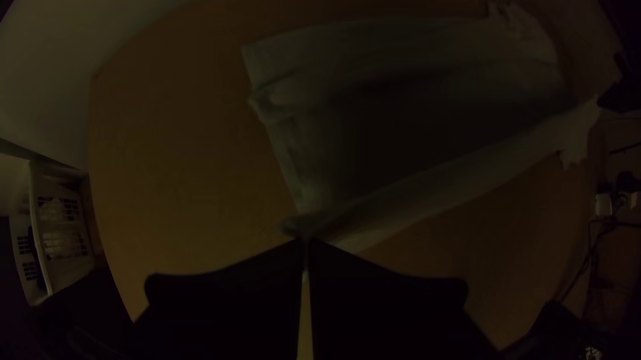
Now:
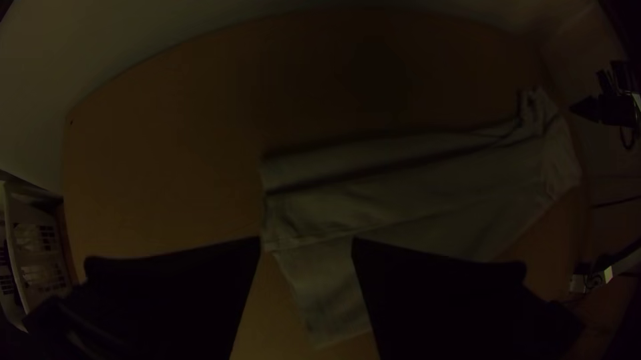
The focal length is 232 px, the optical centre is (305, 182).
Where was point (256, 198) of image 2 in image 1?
[243, 75]
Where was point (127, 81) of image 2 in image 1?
[145, 35]
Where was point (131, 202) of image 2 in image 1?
[146, 106]
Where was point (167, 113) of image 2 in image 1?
[177, 42]
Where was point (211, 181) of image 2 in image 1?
[210, 71]
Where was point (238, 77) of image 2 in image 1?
[230, 11]
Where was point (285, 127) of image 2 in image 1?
[265, 30]
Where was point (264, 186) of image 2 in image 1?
[249, 64]
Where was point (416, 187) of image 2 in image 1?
[377, 50]
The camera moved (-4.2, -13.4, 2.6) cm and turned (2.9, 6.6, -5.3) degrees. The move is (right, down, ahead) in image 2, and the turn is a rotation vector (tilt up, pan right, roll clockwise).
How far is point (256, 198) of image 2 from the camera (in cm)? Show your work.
Match in image 1: (243, 75)
Lens distortion: too large to triangulate
Estimated depth ≈ 20.9 cm
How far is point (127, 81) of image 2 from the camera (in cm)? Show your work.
Match in image 1: (145, 35)
Lens distortion: too large to triangulate
Estimated depth ≈ 21.9 cm
